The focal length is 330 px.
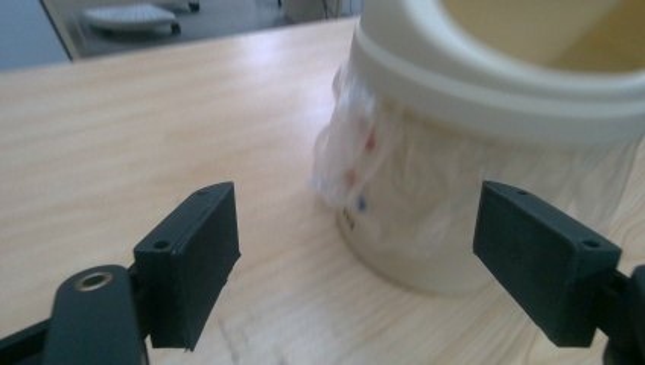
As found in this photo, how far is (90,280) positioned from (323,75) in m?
0.369

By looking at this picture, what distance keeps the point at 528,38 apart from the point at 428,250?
13.9 cm

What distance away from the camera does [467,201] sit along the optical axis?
0.472 feet

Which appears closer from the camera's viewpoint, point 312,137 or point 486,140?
point 486,140

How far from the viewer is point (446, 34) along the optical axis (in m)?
0.114

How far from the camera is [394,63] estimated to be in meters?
0.126

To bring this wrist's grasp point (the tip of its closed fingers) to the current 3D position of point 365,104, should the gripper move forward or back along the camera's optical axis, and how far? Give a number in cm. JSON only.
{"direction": "forward", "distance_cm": 3.6}

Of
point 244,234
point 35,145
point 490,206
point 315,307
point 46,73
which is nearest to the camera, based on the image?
point 490,206

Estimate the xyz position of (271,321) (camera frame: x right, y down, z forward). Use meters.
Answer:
(-0.030, 0.082, 0.193)

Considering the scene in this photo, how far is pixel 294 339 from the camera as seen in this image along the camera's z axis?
0.187m

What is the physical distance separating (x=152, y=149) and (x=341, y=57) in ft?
0.878

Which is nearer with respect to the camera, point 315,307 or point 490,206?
point 490,206

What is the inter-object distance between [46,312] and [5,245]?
0.211ft

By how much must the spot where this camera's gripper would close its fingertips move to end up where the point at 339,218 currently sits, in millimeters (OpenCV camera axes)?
(3, 18, 127)

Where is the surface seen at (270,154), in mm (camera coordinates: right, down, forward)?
(-47, -25, 293)

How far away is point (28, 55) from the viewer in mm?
1127

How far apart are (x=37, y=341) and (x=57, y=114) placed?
33.3cm

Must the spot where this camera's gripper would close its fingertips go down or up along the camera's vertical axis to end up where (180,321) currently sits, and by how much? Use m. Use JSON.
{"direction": "down", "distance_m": 0.022}

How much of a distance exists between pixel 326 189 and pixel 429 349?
4.40 inches

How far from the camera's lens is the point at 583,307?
2.66 inches

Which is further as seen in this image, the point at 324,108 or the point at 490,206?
the point at 324,108

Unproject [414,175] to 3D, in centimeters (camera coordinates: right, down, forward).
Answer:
(4.1, -0.3, 14.8)

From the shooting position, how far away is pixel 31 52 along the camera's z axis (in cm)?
112.6

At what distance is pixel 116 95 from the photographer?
33.8cm

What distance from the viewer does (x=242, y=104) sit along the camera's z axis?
34.4cm

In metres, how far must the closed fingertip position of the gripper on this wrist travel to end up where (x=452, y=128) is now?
0.048

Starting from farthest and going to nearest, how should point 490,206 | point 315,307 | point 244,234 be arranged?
1. point 244,234
2. point 315,307
3. point 490,206
